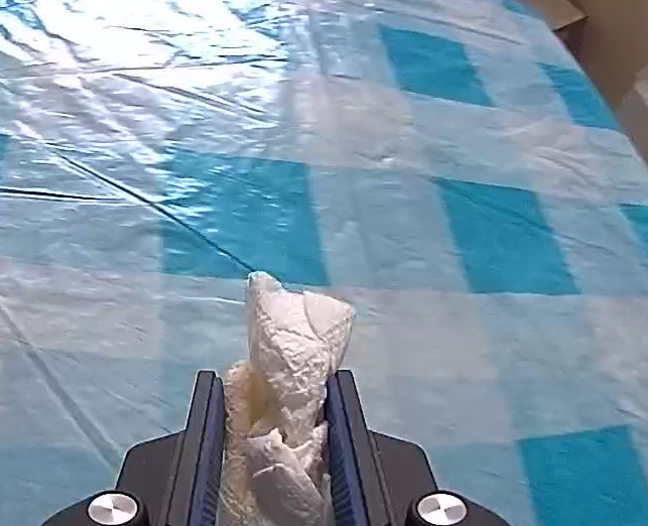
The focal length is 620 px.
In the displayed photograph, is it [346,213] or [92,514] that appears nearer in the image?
[92,514]

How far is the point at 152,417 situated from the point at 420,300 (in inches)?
3.86

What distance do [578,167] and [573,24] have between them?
758mm

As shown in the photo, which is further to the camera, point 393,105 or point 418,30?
point 418,30

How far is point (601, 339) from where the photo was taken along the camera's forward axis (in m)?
0.225

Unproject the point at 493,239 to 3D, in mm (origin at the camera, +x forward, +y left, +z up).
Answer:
(239, -67, 9)

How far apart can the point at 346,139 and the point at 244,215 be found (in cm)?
6.4

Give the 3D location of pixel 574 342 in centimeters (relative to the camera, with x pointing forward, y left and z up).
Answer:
(22.0, -9.5, -3.0)

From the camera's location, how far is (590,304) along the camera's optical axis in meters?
0.235

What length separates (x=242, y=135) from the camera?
0.750 feet

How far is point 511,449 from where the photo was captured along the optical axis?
0.183m

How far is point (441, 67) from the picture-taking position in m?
0.305

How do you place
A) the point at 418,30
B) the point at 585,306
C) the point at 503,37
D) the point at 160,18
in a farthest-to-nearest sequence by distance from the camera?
the point at 503,37 → the point at 418,30 → the point at 160,18 → the point at 585,306

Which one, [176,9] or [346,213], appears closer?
[346,213]

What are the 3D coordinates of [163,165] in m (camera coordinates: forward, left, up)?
(0.207, 0.055, 0.033)

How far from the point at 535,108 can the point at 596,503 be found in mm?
210

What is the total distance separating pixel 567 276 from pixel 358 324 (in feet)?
0.332

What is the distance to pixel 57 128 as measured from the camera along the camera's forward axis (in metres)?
0.201

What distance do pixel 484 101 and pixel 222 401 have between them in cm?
23.5

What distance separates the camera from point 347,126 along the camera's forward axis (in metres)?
0.252

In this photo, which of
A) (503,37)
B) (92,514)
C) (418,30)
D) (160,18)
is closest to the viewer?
(92,514)

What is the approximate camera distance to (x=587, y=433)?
196 millimetres

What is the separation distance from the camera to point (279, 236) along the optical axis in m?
0.206
